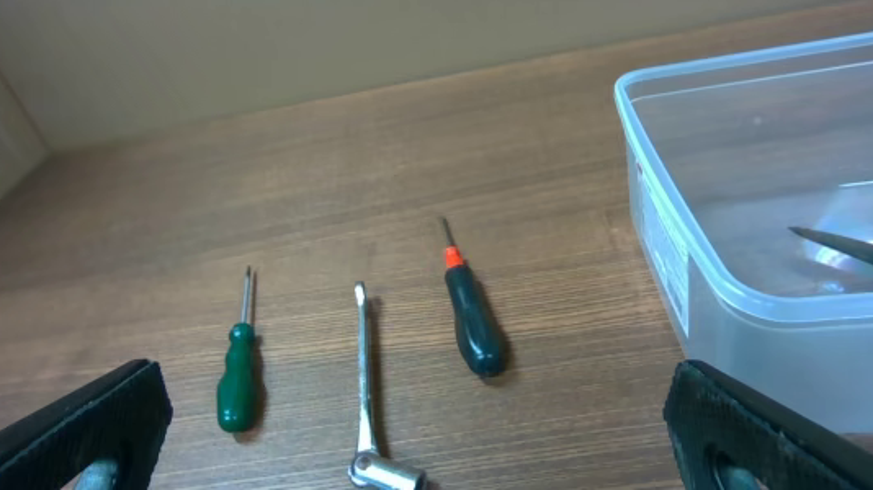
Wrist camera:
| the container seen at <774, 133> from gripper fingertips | 31 cm. |
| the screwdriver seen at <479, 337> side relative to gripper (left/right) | Right. |
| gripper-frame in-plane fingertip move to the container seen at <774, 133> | 21 cm to the right / 3 cm down. |
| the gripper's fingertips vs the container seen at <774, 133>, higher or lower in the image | Lower. |
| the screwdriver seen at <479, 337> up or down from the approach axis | Down. |
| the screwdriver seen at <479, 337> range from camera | 28 cm. |
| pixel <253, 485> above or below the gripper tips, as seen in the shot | Below. |
